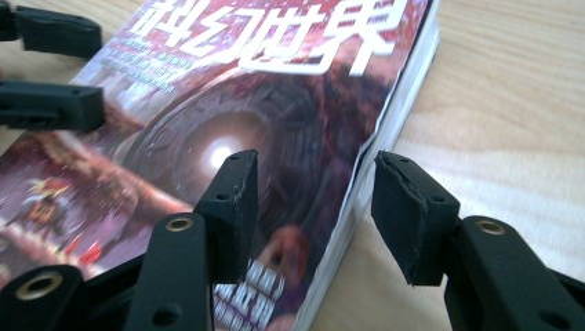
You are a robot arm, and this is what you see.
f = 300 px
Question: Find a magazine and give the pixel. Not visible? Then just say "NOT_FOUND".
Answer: x=226, y=88

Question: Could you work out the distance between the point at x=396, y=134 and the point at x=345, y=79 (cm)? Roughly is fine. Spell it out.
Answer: four centimetres

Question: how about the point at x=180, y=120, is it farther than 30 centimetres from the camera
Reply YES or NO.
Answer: NO

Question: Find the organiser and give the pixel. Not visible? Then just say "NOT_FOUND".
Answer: NOT_FOUND

